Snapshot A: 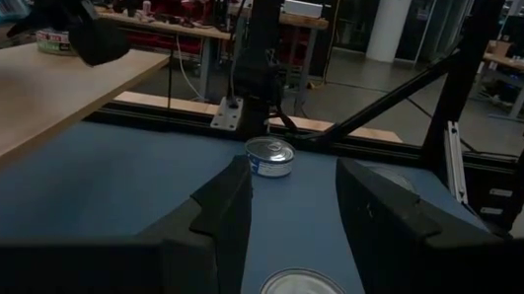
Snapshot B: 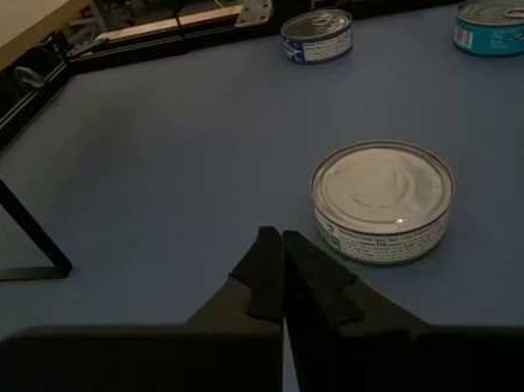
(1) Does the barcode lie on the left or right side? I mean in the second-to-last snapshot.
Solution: Left.
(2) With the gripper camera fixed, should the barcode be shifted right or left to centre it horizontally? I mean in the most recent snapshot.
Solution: Left.
